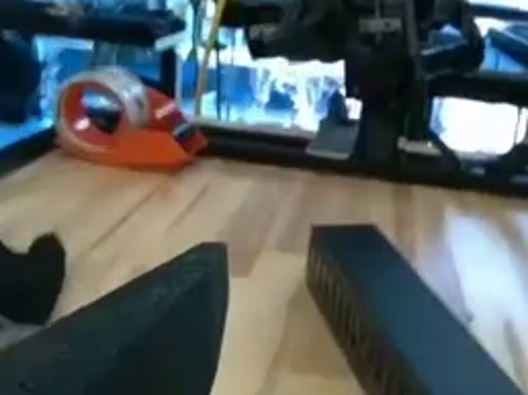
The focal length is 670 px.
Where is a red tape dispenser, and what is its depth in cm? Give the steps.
Location: (125, 127)
Edge pixels: (57, 110), (193, 125)
Span in pixels = √((193 - 57)² + (125 - 110)²) = 137 px
Physical span ≈ 14.6 cm
Depth = focal length · physical span / span in pixels = 670 · 14.6 / 137 = 71.4 cm
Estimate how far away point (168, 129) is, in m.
0.707
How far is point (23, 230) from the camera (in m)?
0.538
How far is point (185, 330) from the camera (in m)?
0.084
